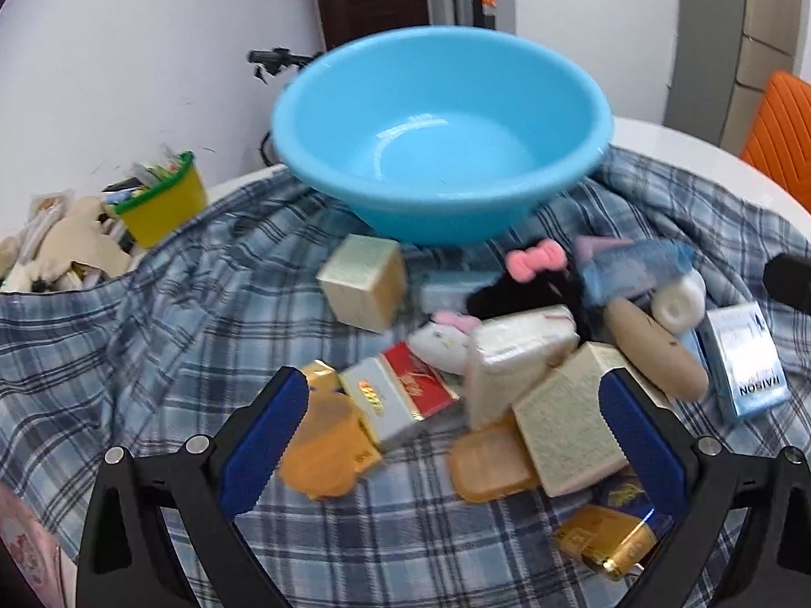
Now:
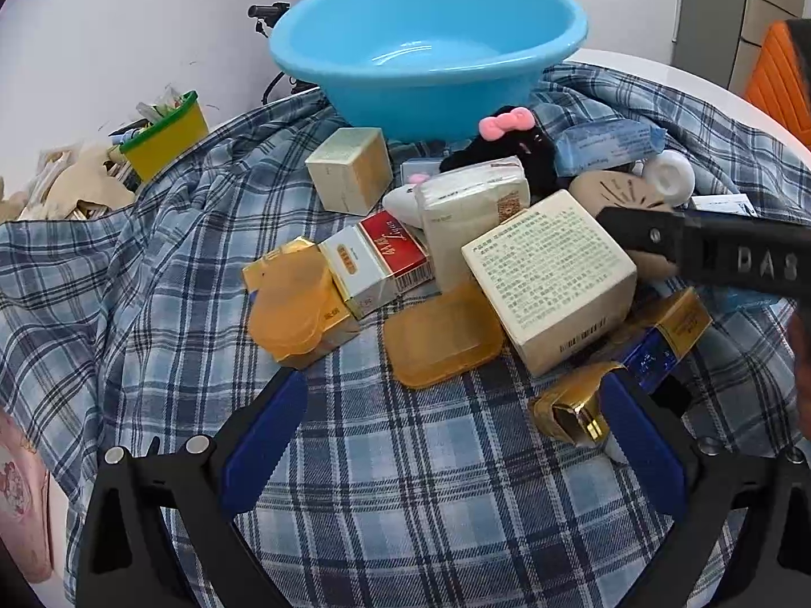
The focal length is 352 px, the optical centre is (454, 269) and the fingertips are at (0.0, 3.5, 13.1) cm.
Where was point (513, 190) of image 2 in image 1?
[564, 345]
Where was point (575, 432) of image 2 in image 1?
[600, 571]
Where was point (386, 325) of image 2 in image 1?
[416, 462]
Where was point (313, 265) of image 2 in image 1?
[339, 407]
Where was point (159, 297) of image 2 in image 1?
[171, 409]
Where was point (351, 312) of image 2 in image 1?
[380, 451]
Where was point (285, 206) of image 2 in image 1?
[296, 313]
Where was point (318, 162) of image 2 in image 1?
[333, 282]
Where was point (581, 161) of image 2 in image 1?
[607, 289]
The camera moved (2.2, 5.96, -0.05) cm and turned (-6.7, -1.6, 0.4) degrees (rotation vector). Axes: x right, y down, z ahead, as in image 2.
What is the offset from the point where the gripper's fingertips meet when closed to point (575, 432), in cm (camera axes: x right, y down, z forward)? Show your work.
Match in image 1: (600, 571)
Lens distortion: too large to triangulate
Depth: about 11.6 cm
Right of the camera: about 4.5 cm
Down from the camera: about 6.1 cm
Offset = (right, down, depth) - fingertips = (4.5, 6.1, 11.6) - (0.0, 3.5, 13.1) = (4.5, 2.6, -1.5) cm
If I closed now, would that point be between the fingertips? no
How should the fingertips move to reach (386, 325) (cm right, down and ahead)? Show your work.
Match in image 1: (416, 462)
Lens distortion: too large to triangulate
Depth: about 18.8 cm
Right of the camera = (x - centre x) * depth / focal length = (386 - 454) * 18.8 / 352 = -3.6 cm
Down from the camera = (y - centre y) * depth / focal length = (325 - 269) * 18.8 / 352 = 3.0 cm
Offset = (right, down, depth) - fingertips = (-3.6, 3.0, 18.8) - (0.0, 3.5, 13.1) = (-3.6, -0.5, 5.7) cm
If I closed now, would that point be between the fingertips? no
